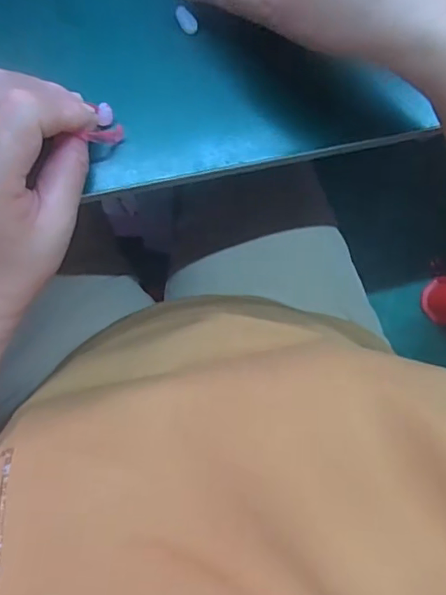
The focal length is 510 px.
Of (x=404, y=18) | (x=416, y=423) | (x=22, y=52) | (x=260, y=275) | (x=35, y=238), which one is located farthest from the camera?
(x=260, y=275)

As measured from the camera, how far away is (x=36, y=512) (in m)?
0.212

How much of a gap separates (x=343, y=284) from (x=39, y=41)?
342 millimetres

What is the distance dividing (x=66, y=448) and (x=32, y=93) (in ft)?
0.545

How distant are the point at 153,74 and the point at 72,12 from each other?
0.058 m

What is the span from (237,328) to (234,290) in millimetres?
165

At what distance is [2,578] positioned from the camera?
18.9cm

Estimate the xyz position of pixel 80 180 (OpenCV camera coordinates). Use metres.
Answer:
(-0.078, -0.064, 0.283)

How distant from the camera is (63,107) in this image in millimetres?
249

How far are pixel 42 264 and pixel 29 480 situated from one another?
11.4cm

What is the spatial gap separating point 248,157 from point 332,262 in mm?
223

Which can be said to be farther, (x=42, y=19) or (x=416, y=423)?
(x=42, y=19)

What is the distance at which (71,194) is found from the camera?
0.280 meters

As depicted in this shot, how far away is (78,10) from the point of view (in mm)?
311

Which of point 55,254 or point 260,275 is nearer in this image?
point 55,254

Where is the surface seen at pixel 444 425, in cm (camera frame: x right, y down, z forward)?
(8.7, 5.0, 19.7)

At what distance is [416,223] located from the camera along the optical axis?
117.5cm

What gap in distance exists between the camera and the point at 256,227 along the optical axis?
1.807 feet

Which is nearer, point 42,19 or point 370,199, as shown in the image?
point 42,19

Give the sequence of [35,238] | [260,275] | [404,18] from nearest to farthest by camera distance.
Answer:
[404,18] → [35,238] → [260,275]

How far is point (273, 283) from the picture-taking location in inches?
19.42

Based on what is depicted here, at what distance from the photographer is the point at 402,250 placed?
1196mm

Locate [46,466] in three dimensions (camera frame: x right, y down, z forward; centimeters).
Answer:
(-8.1, 7.8, 23.2)
